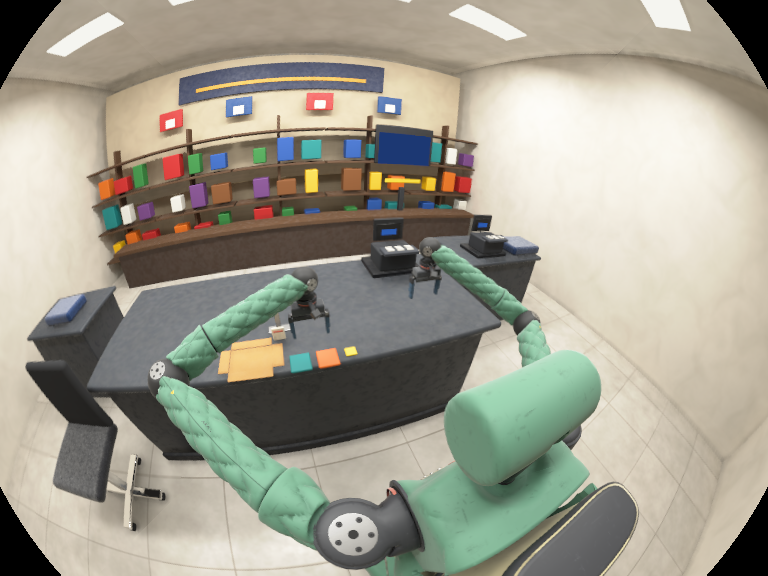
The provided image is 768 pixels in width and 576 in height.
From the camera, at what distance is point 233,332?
58.8 cm

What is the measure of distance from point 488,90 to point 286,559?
5.846m

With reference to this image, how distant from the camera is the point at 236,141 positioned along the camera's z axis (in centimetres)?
301.8

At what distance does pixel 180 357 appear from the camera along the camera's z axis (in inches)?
18.79

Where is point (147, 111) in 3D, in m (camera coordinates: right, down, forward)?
(-3.587, -2.677, 2.098)

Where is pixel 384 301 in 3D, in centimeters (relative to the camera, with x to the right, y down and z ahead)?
(0.3, 7.5, 145.6)

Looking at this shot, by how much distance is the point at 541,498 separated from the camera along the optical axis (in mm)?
235

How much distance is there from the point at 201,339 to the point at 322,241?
318.4 cm

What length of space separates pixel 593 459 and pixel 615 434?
396 mm

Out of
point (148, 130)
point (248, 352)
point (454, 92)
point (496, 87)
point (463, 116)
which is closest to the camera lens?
point (248, 352)

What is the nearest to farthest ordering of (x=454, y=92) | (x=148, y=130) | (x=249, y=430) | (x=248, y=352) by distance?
(x=248, y=352), (x=249, y=430), (x=148, y=130), (x=454, y=92)

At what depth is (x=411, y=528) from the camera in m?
0.281

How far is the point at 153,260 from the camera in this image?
8.813 feet

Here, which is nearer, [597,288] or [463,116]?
[597,288]

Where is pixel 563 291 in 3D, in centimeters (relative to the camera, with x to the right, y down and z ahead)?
(239.6, 4.7, 291.0)

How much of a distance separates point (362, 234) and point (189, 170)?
9.047ft

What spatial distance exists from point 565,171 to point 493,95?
1920 millimetres

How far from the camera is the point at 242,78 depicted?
249.5 cm

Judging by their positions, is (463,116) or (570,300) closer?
(570,300)

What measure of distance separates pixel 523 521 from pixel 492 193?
446.1cm

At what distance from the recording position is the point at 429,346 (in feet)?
3.907

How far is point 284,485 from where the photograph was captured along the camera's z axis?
0.317 meters

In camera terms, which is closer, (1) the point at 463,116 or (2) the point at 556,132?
(2) the point at 556,132
